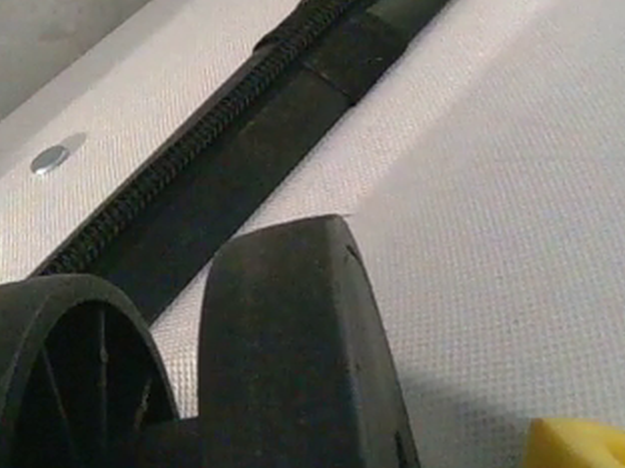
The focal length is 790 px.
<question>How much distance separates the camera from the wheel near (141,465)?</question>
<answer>Estimated at 8.2 cm.</answer>
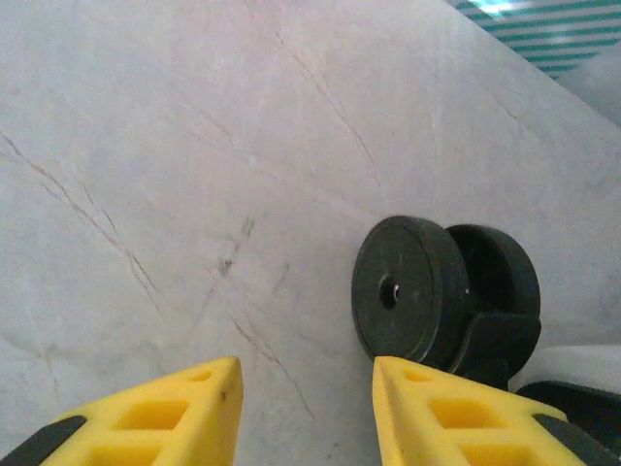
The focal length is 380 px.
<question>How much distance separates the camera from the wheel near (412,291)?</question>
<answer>Estimated at 13.7 cm.</answer>
